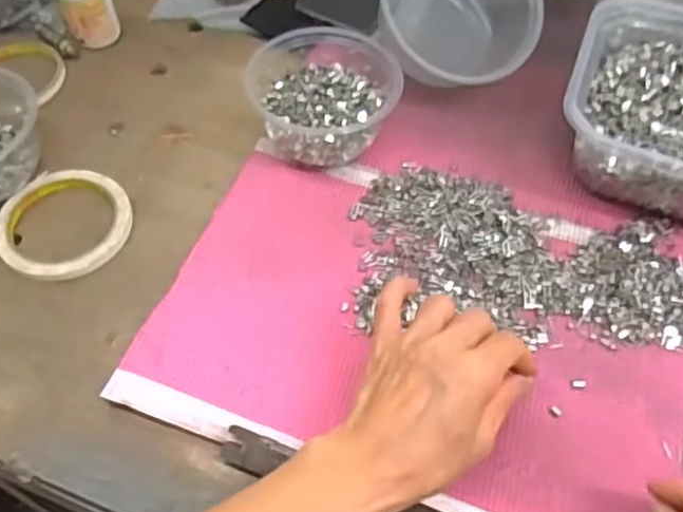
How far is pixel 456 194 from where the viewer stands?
493 millimetres

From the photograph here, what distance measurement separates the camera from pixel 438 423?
329mm

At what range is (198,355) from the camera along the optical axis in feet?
1.396

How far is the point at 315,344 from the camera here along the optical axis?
17.10 inches

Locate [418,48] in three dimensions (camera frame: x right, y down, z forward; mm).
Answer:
(68, -184, 582)

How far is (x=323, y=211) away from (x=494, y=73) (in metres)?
0.189

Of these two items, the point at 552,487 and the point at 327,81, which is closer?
the point at 552,487

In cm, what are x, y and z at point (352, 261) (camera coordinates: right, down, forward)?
(0.8, 0.4, 47.1)

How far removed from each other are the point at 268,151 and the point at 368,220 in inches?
4.11

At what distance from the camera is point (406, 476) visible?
325mm

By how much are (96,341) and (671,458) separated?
1.215 ft

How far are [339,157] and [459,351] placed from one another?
0.213 metres

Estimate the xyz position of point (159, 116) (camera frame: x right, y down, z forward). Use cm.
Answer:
(-15.7, -12.0, 56.3)

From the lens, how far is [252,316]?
44.4 centimetres

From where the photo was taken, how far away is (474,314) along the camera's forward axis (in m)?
0.386

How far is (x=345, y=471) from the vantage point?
1.069 ft

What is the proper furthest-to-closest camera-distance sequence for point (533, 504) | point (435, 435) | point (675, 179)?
point (675, 179) > point (533, 504) > point (435, 435)

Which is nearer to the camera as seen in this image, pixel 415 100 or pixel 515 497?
pixel 515 497

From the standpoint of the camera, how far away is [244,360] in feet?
1.401

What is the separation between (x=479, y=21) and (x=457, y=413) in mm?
387

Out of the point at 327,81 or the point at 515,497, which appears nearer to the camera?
the point at 515,497

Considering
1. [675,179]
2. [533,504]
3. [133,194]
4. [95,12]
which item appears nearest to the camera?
[533,504]

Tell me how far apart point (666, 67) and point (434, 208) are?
21.7cm
